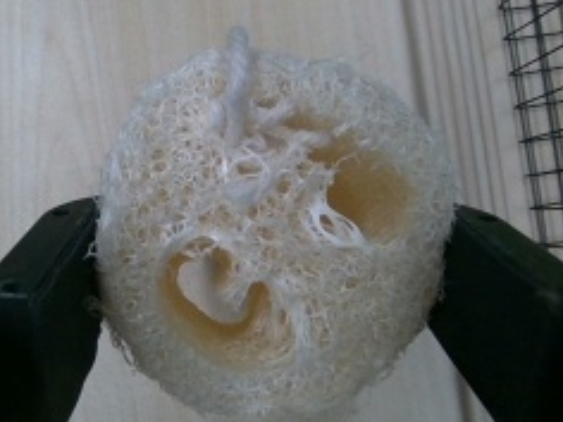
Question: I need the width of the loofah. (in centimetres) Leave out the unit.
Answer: 4.9

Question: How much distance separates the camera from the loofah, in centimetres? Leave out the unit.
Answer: 6.7

